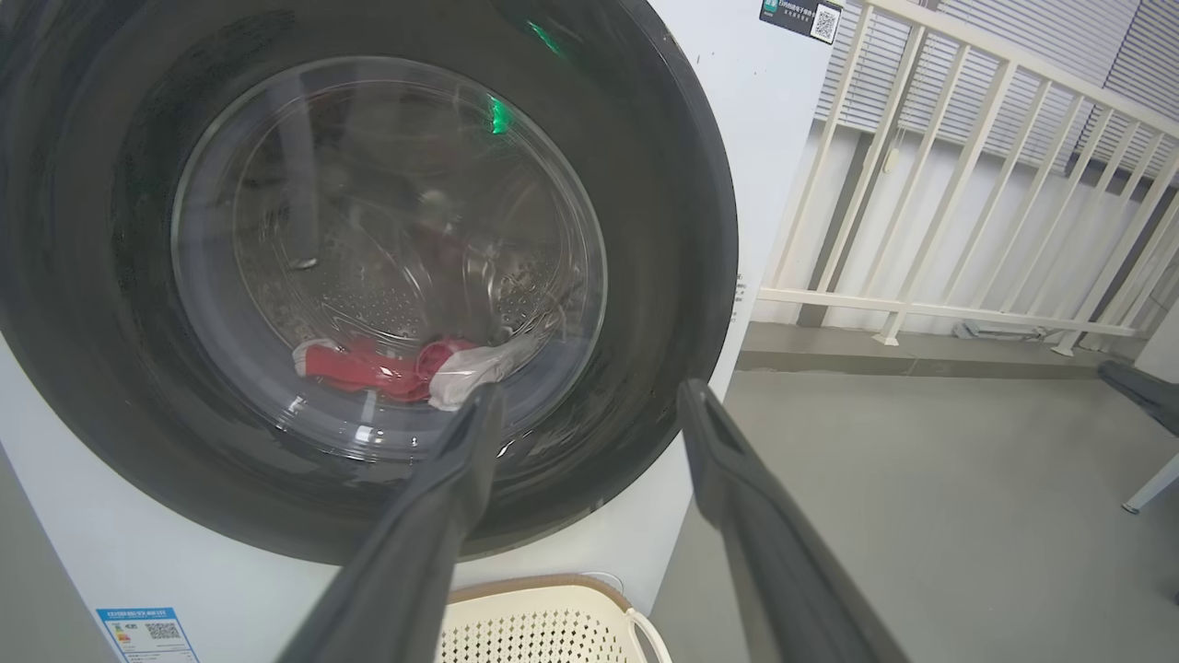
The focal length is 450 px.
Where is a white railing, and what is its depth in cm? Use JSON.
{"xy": [1070, 247], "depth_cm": 157.2}
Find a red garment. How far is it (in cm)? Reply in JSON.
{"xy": [354, 369], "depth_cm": 41.4}
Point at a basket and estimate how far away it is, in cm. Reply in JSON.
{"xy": [550, 618], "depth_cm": 47.0}
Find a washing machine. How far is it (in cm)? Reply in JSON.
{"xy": [218, 270], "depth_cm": 31.6}
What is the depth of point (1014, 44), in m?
1.181
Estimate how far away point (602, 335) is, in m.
0.365
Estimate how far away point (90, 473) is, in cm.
31.3
